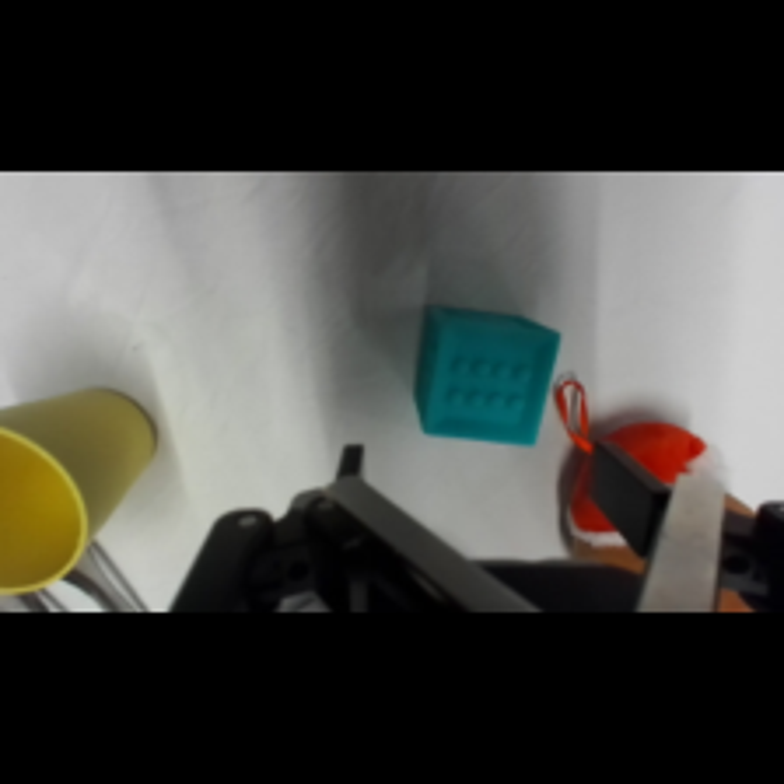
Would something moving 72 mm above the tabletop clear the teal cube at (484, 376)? yes
